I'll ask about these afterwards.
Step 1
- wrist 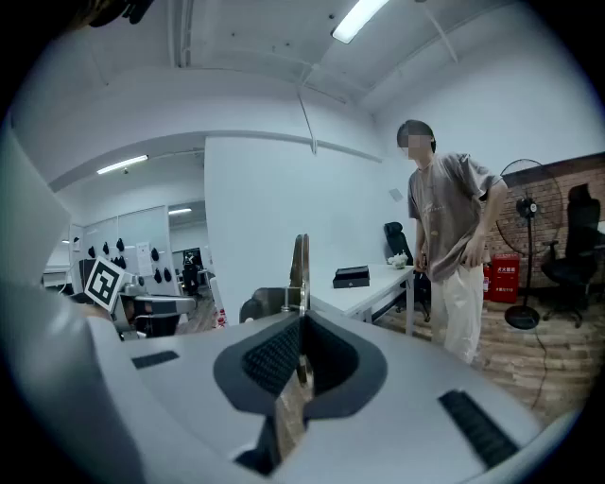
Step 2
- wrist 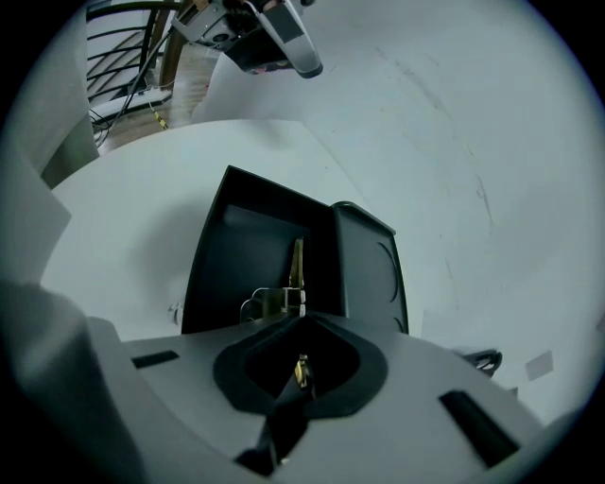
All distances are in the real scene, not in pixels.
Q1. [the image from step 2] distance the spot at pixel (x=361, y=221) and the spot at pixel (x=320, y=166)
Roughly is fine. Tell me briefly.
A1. Close to 0.2 m.

